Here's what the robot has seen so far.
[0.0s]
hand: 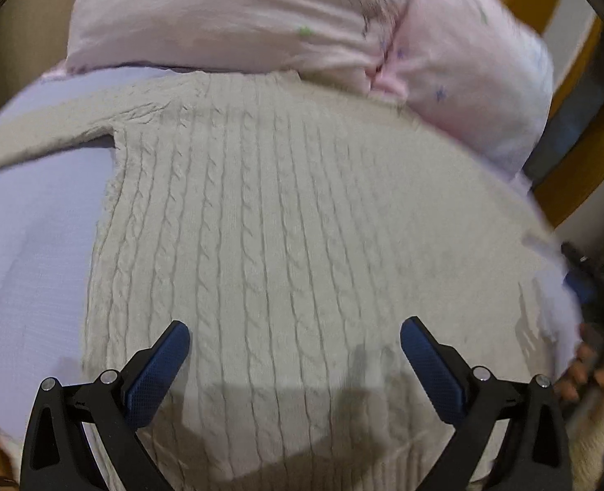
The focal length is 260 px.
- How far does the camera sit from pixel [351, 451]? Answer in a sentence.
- From the lens, pixel [351, 451] is about 4.0 inches away.
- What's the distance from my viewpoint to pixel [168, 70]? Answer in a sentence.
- Pixel [168, 70] is at a depth of 9.5 inches.
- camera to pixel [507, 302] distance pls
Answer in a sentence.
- Looking through the camera, pixel [507, 302] is about 8.0 inches away.
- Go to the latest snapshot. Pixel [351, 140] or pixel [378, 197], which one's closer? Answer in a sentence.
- Of pixel [378, 197] and pixel [351, 140], the one in front from the camera's view is pixel [378, 197].
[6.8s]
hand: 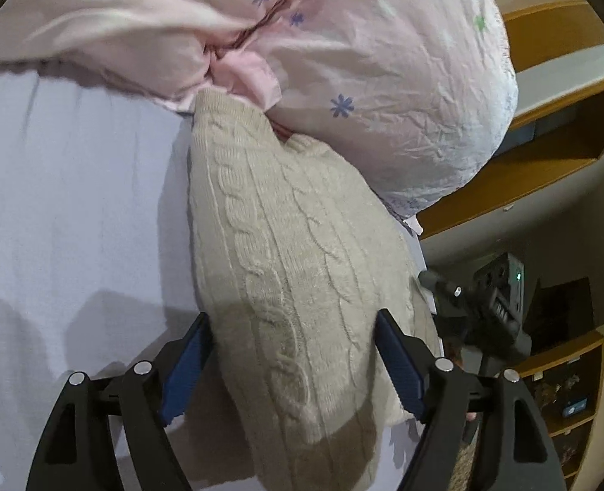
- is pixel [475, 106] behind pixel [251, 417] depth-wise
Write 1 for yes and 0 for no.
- 1
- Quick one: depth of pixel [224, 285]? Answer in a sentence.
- In camera coordinates, pixel [224, 285] has a depth of 4.2 inches.
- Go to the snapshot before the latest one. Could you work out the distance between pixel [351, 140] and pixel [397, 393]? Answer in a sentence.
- Measured point to point, pixel [351, 140] and pixel [397, 393] are 9.0 inches apart.
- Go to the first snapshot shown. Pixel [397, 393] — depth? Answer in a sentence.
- Relative to the camera, pixel [397, 393] sits at a depth of 4.9 inches.
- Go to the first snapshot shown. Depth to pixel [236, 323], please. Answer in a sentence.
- The camera sees pixel [236, 323] at a depth of 4.9 inches.
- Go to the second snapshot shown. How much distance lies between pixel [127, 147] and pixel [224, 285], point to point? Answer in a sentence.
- The distance separating pixel [127, 147] and pixel [224, 285] is roughly 3.8 inches.
